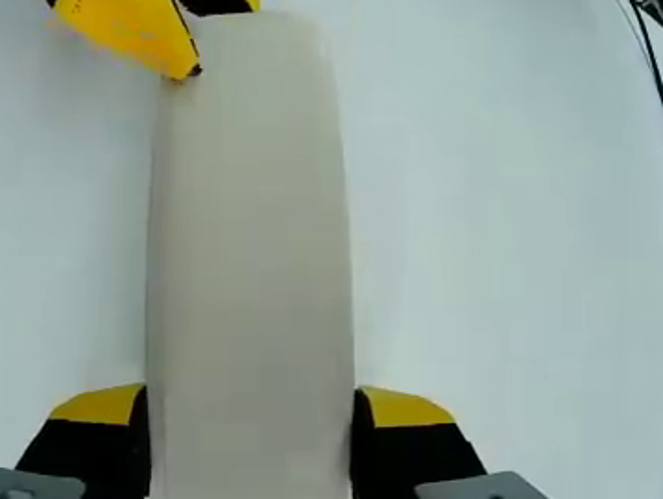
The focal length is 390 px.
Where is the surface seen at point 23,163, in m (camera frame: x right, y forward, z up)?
(-0.130, 0.125, 0.035)

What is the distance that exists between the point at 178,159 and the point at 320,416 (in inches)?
3.09

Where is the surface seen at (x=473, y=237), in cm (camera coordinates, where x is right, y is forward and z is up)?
(6.3, 16.4, 0.4)

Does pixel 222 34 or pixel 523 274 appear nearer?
pixel 222 34

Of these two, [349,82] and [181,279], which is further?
[349,82]

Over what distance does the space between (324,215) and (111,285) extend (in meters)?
0.08

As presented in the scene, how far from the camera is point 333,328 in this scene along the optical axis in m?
0.10

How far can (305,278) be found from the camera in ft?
0.33

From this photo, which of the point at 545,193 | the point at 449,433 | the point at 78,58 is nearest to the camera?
the point at 449,433

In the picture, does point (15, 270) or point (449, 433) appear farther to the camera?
point (15, 270)

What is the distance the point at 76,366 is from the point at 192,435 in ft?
0.21

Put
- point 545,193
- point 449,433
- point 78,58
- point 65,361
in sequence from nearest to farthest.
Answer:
point 449,433 < point 65,361 < point 78,58 < point 545,193

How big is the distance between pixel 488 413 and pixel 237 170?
141 millimetres

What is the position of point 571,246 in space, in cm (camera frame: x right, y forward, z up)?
(12.8, 17.8, -0.2)

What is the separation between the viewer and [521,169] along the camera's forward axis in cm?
18.0

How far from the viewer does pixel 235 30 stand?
10.8 cm

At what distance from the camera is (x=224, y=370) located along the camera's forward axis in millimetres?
92

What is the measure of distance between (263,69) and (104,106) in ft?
0.28

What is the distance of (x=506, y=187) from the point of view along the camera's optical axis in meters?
0.17

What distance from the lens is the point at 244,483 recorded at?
86 mm

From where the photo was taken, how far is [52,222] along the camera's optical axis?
12.4cm

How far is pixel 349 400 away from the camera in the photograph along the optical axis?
0.10m

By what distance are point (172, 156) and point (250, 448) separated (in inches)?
3.19
